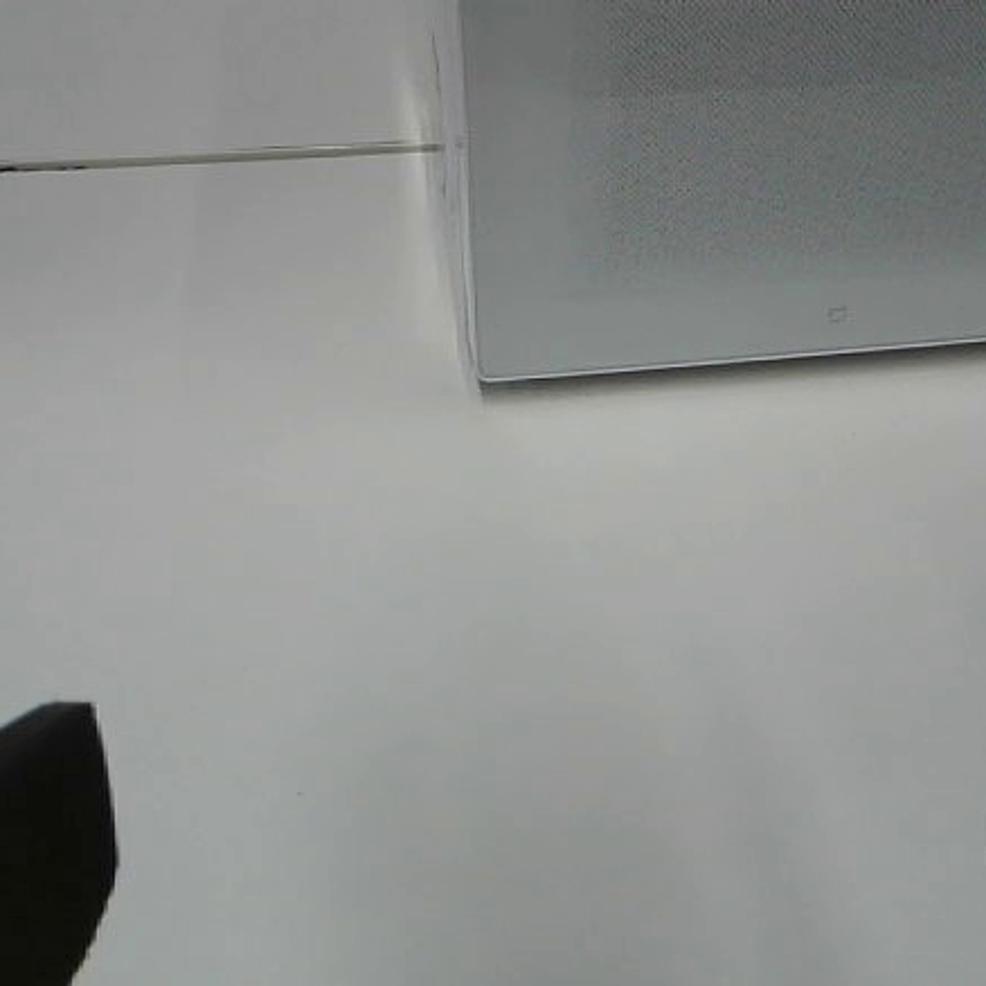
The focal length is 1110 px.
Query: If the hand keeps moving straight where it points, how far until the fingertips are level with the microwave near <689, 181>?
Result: About 0.359 metres.
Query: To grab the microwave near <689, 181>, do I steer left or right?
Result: Right.
